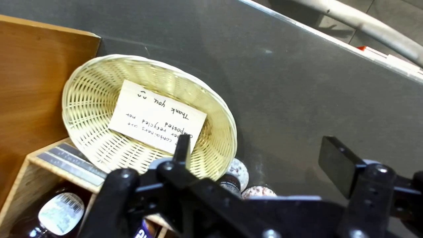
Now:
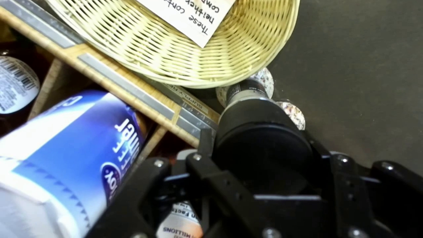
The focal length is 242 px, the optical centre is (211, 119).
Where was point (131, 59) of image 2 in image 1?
hidden
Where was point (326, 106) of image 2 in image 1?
[291, 183]
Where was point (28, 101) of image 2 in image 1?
[77, 221]
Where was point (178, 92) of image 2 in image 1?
hidden
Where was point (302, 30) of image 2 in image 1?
[253, 135]
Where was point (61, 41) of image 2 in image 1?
[96, 181]
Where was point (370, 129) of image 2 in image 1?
[334, 195]
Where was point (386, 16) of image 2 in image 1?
[307, 115]
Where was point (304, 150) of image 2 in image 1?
moved
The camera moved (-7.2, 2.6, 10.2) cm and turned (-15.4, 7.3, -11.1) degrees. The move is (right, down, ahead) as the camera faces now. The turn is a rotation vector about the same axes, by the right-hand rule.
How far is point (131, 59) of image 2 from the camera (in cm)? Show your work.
Same point in image 1: hidden, so can't triangulate
Depth by eye: about 21.4 cm
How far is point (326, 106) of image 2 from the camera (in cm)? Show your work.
Same point in image 1: (291, 183)
Lens distortion: small
With the camera's turn undone = (291, 183) rotated by (15.4, -7.3, 11.1) degrees = (249, 126)
Parallax in x = 249 - 326 = -77 px
Pixels from centre = 249 - 211 = 38 px
Depth = (focal length * move right - pixels from centre * move ahead) / parallax = (242 * (-7.2) - 38 * 10.2) / (-77) = (-1742.4 - 387.6) / (-77) = -2130 / (-77) = 27.7 cm
